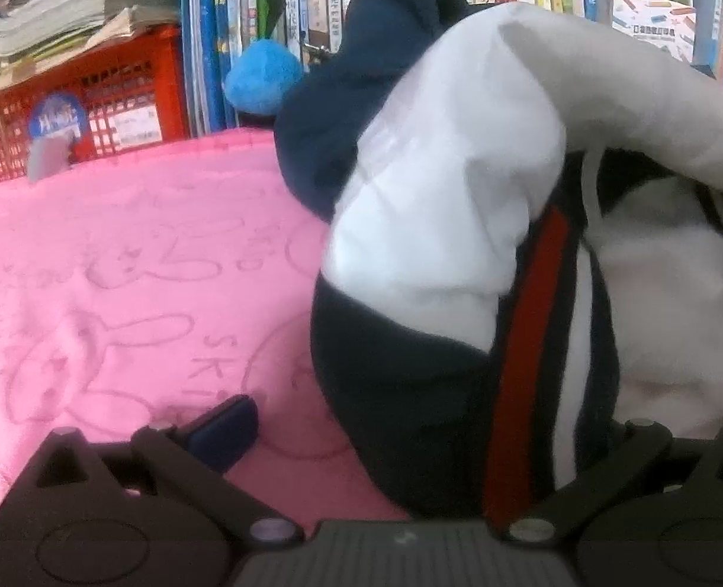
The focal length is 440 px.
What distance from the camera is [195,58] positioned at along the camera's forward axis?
0.390 metres

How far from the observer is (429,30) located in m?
0.224

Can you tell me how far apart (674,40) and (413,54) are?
37.8cm

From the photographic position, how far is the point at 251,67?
14.44 inches

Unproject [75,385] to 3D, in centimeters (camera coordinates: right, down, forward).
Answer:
(-13.1, 4.1, 16.7)

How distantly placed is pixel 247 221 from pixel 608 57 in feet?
0.733

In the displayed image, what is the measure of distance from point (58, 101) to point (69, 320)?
37.0 cm

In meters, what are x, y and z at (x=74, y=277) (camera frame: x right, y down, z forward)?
(-0.182, -0.010, 0.237)

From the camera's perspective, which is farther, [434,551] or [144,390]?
[144,390]

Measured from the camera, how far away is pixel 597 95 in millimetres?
131

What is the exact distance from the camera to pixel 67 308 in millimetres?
213

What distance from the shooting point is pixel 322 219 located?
0.268m

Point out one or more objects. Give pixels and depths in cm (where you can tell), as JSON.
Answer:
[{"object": "blue plush toy", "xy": [264, 77], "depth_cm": 37.0}, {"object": "pink blanket", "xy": [110, 279], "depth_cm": 23.2}, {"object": "red basket", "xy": [92, 107], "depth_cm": 40.4}, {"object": "jacket", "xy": [465, 243]}]

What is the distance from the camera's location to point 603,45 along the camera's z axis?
116 millimetres

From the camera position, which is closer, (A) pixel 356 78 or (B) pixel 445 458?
(B) pixel 445 458

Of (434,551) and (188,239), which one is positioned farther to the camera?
(188,239)

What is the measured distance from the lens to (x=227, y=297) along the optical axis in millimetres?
211

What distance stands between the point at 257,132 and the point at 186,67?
0.112 m
